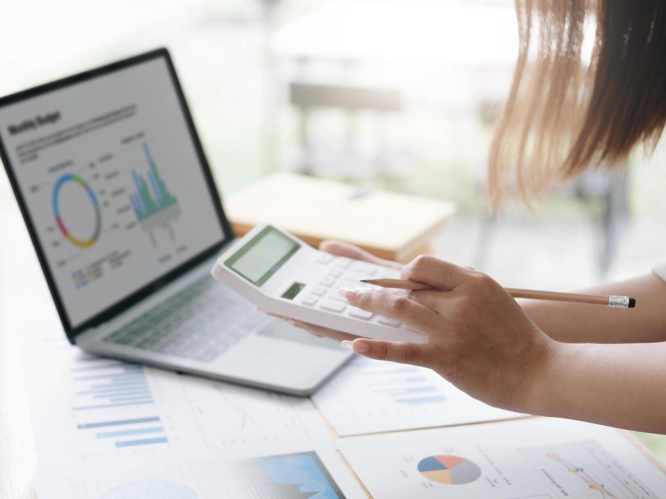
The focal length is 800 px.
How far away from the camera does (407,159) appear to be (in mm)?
3178

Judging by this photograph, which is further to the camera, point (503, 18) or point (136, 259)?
point (503, 18)

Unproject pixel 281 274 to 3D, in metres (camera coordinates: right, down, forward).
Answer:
(-0.05, 0.02, 0.81)

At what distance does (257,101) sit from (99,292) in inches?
123

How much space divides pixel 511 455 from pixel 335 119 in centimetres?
346

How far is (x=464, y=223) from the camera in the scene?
333 cm

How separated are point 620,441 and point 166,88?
730 millimetres

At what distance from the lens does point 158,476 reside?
26.8 inches

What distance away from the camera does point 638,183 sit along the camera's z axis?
346 centimetres

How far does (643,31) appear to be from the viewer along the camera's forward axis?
78 centimetres

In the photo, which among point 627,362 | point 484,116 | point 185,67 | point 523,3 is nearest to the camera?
point 627,362

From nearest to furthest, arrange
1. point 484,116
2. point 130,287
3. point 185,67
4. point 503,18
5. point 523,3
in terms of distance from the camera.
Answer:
point 523,3 < point 130,287 < point 484,116 < point 503,18 < point 185,67

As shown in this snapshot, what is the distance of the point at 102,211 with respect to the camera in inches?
38.5

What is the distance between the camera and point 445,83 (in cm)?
365

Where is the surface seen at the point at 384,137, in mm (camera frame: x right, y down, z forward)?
(235, -507, 3623)

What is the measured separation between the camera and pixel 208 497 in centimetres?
66

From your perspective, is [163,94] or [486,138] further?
[486,138]

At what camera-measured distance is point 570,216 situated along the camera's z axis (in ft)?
11.2

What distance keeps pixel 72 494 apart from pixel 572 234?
2.89 m

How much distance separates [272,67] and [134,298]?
9.17ft

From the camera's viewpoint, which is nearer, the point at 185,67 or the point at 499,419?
the point at 499,419

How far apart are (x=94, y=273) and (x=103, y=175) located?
5.0 inches

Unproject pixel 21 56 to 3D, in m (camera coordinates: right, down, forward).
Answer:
(-1.27, -0.79, 3.26)
